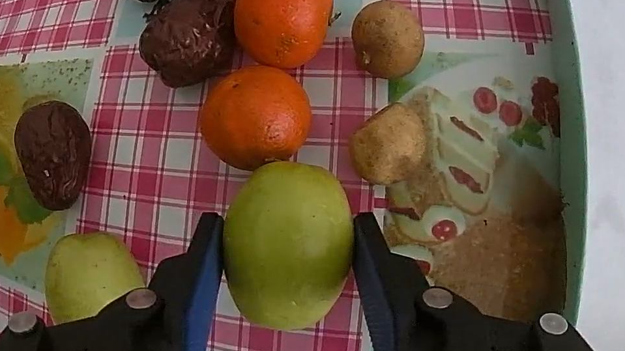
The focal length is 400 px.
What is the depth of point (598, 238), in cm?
10.5
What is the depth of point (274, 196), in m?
0.103
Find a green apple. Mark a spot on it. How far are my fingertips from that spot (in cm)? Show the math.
Where the fingertips would meet: pixel (287, 231), depth ~ 12.9 cm
Green apple: pixel (287, 224), depth ~ 10.0 cm
Ahead = object depth - fingertip depth = 10.0 - 12.9 = -2.9 cm
Right of the fingertips ~ 0.0 cm
Down from the fingertips ~ -1.0 cm
Straight-line distance = sqrt(ahead**2 + right**2 + down**2) = sqrt((-2.9)**2 + 0.0**2 + (-1.0)**2) = 3.1 cm
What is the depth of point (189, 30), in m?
0.131
